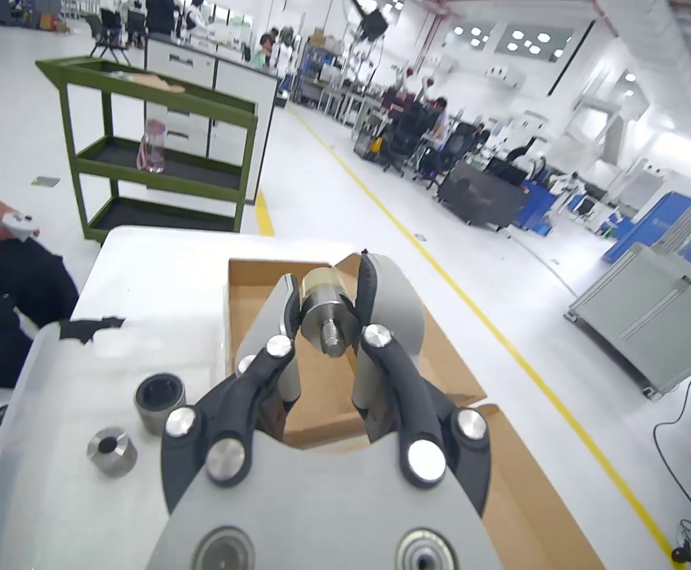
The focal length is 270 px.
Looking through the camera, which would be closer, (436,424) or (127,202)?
(436,424)

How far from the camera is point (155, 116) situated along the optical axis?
4.730 feet

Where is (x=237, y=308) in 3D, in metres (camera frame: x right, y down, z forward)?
(-0.203, 0.043, 0.493)

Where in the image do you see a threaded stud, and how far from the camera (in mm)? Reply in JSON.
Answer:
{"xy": [323, 312], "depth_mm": 113}

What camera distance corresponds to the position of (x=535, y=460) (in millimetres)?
416

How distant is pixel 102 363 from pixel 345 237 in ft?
5.911

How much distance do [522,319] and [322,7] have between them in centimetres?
623.7

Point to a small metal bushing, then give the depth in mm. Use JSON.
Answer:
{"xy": [112, 451], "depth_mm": 255}

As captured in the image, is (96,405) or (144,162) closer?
(96,405)

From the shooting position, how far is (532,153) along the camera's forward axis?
9.514ft

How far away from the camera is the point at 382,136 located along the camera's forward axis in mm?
3910

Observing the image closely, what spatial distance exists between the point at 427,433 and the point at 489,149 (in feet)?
15.022

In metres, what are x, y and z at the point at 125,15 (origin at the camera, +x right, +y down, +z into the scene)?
(-3.329, -4.063, 3.389)

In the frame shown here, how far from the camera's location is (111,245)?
51.0 centimetres

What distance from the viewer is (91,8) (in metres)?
3.317

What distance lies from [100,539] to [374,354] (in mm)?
374

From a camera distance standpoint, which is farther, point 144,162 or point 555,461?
point 555,461

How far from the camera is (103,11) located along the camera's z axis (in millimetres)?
3067

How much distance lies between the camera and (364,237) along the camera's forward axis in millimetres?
2149
